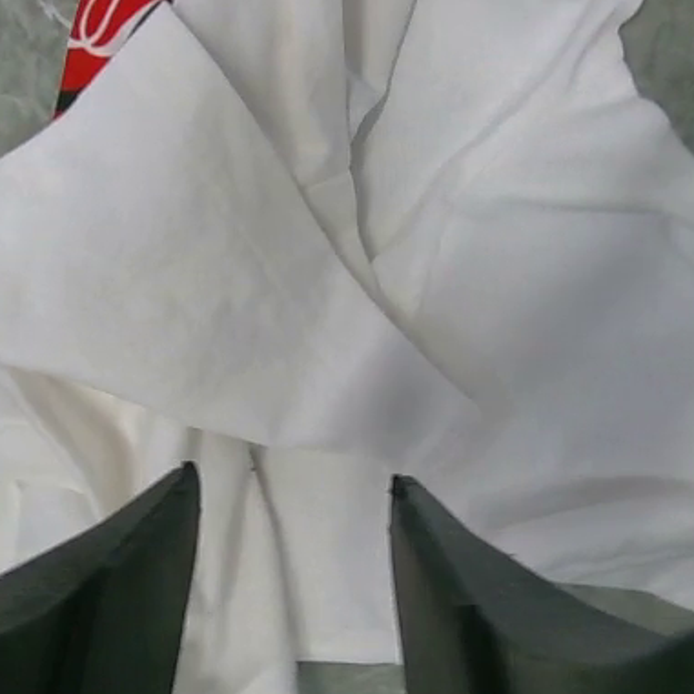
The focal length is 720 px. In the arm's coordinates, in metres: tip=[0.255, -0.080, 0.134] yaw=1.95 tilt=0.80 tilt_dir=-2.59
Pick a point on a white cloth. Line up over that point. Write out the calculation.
White cloth: pixel (367, 223)
Going straight down, the gripper lands at: (362, 423)
Gap right in the image ≈ 0.000 m
Gap up in the image ≈ 0.074 m
Image right, in the arm's axes = (cos(yaw), sin(yaw)) = (cos(1.95), sin(1.95)) = (-0.370, 0.929)
Image up, in the arm's axes = (-sin(yaw), cos(yaw)) = (-0.929, -0.370)
Move = gap right · image right + gap up · image up = 0.000 · (-0.370, 0.929) + 0.074 · (-0.929, -0.370) = (-0.069, -0.027) m
New position = tip + move = (0.255, -0.080) + (-0.069, -0.027) = (0.186, -0.107) m
Length of the move = √((-0.069)² + (-0.027)²) = 0.074 m
Lined up to begin with (within 0.02 m)? 0.074 ≥ 0.02, so no
